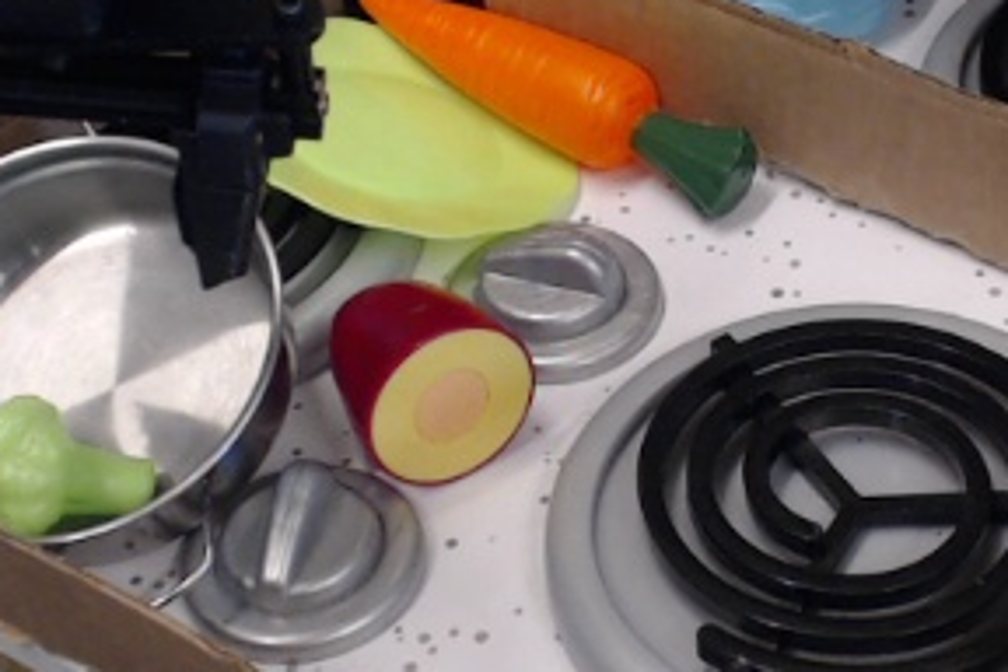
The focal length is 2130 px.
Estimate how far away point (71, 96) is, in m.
0.39
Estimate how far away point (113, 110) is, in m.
0.39
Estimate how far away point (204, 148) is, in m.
0.39
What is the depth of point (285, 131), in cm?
39.6
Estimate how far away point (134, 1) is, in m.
0.38
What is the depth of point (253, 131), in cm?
38.7
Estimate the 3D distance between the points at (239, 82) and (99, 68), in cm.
2.9
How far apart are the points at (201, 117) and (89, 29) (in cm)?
2.5
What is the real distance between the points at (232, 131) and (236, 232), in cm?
2.8
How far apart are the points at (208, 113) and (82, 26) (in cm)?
2.7
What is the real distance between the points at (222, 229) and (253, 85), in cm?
3.3
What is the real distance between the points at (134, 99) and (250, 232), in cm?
3.4
